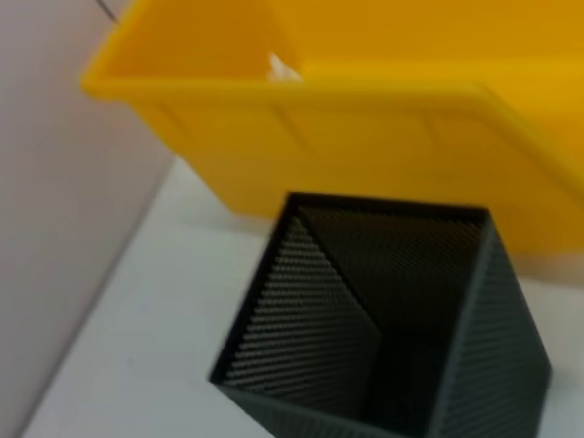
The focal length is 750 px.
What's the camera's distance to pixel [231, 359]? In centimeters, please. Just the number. 23.7
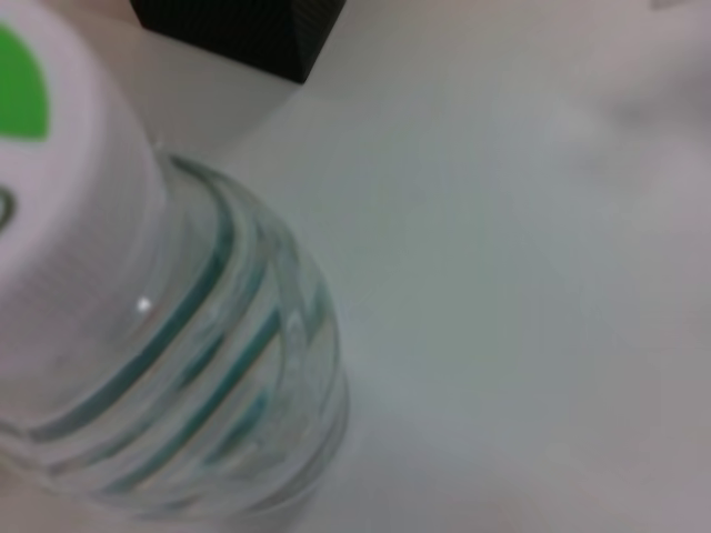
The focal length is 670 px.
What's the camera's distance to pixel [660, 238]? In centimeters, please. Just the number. 23.7
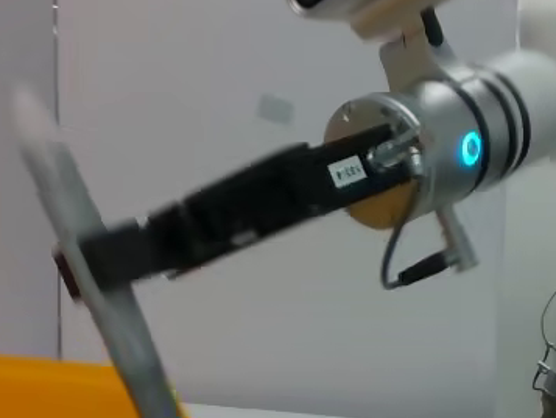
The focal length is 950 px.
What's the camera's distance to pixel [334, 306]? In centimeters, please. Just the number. 82.9
